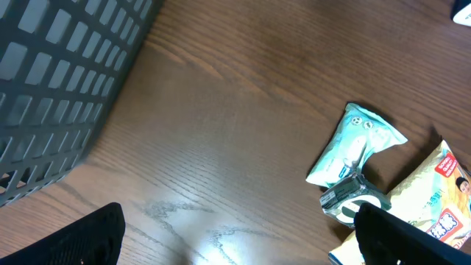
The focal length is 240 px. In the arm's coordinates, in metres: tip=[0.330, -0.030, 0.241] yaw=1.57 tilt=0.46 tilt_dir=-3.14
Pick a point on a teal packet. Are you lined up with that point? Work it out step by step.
Teal packet: at (365, 135)
Where the gripper would land: (236, 157)
Gap right in the image ≈ 0.168 m
Gap up in the image ≈ 0.033 m
Image right, in the arm's axes = (cos(yaw), sin(yaw)) = (cos(1.57), sin(1.57)) = (0.001, 1.000)
Image up, in the arm's axes = (-sin(yaw), cos(yaw)) = (-1.000, 0.001)
Move = gap right × image right + gap up × image up = 0.168 × (0.001, 1.000) + 0.033 × (-1.000, 0.001) = (-0.033, 0.168) m
Goal = tip + move = (0.330, -0.030) + (-0.033, 0.168) = (0.297, 0.138) m
Distance to move = √((-0.033)² + 0.168²) = 0.171 m
Lined up (within 0.02 m)? 0.171 ≥ 0.02, so no
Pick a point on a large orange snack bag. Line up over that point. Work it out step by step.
Large orange snack bag: at (430, 195)
Where the gripper would land: (236, 157)
Gap right in the image ≈ 0.239 m
Gap up in the image ≈ -0.039 m
Image right, in the arm's axes = (cos(yaw), sin(yaw)) = (cos(1.57), sin(1.57)) = (0.001, 1.000)
Image up, in the arm's axes = (-sin(yaw), cos(yaw)) = (-1.000, 0.001)
Move = gap right × image right + gap up × image up = 0.239 × (0.001, 1.000) + (-0.039) × (-1.000, 0.001) = (0.039, 0.239) m
Goal = tip + move = (0.330, -0.030) + (0.039, 0.239) = (0.369, 0.209) m
Distance to move = √(0.039² + 0.239²) = 0.242 m
Lined up to begin with (within 0.02 m)? 0.242 ≥ 0.02, so no
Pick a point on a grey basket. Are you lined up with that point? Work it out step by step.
Grey basket: at (71, 40)
Where the gripper would land: (236, 157)
Gap right in the image ≈ -0.134 m
Gap up in the image ≈ 0.108 m
Image right, in the arm's axes = (cos(yaw), sin(yaw)) = (cos(1.57), sin(1.57)) = (0.001, 1.000)
Image up, in the arm's axes = (-sin(yaw), cos(yaw)) = (-1.000, 0.001)
Move = gap right × image right + gap up × image up = -0.134 × (0.001, 1.000) + 0.108 × (-1.000, 0.001) = (-0.108, -0.134) m
Goal = tip + move = (0.330, -0.030) + (-0.108, -0.134) = (0.222, -0.164) m
Distance to move = √((-0.108)² + (-0.134)²) = 0.172 m
Lined up (within 0.02 m)? 0.172 ≥ 0.02, so no
